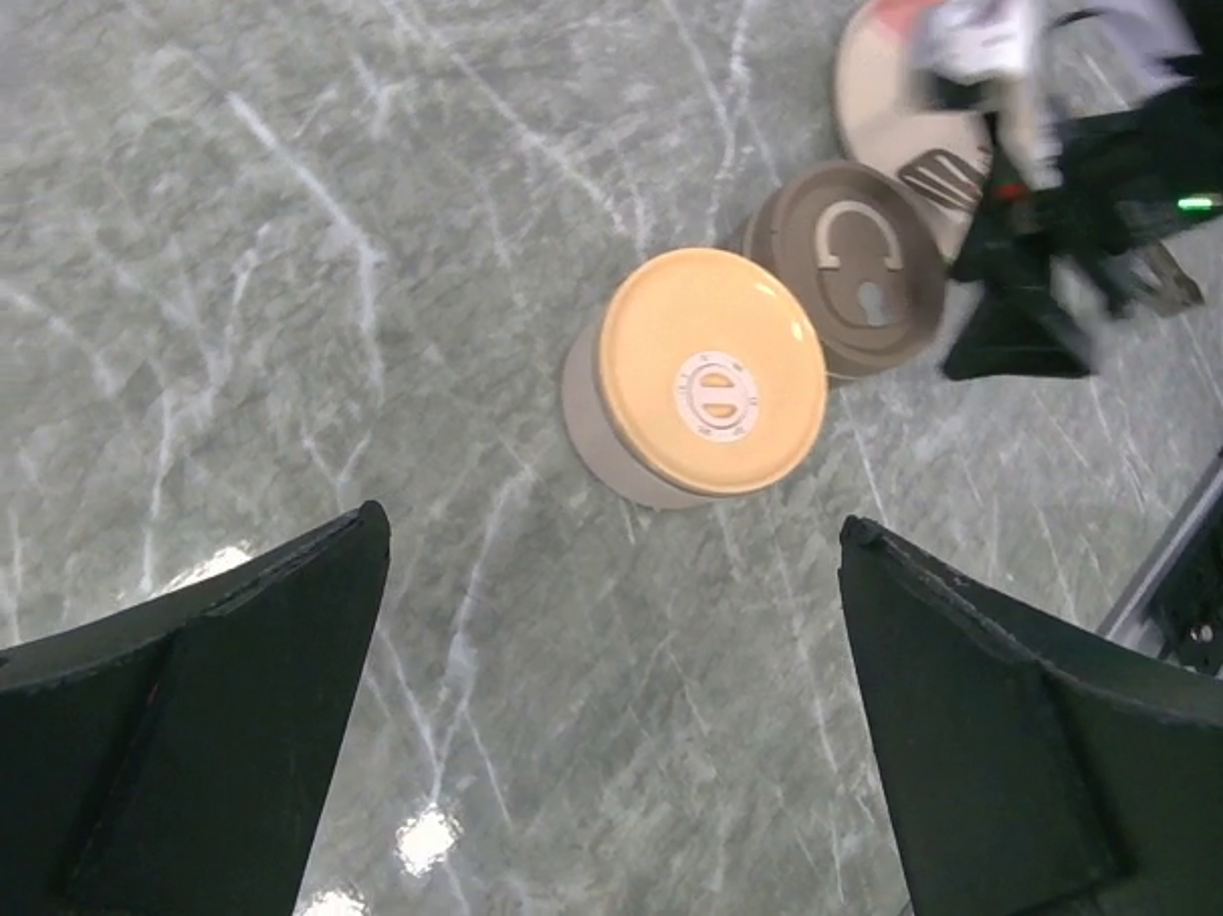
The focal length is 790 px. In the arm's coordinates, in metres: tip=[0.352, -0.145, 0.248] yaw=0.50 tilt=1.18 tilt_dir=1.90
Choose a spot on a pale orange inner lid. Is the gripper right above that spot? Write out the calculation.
Pale orange inner lid: pixel (711, 374)
Going straight down, the gripper lands at: (436, 596)
Gap right in the image ≈ 0.105 m
Gap up in the image ≈ 0.100 m
Image right, in the arm's axes = (cos(yaw), sin(yaw)) = (cos(0.50), sin(0.50)) = (0.878, 0.479)
Image up, in the arm's axes = (-sin(yaw), cos(yaw)) = (-0.479, 0.878)
Move = gap right × image right + gap up × image up = 0.105 × (0.878, 0.479) + 0.100 × (-0.479, 0.878) = (0.044, 0.138) m
New position = tip + move = (0.352, -0.145) + (0.044, 0.138) = (0.396, -0.007) m
Distance to move = √(0.044² + 0.138²) = 0.145 m
Lined up (within 0.02 m)? 0.145 ≥ 0.02, so no
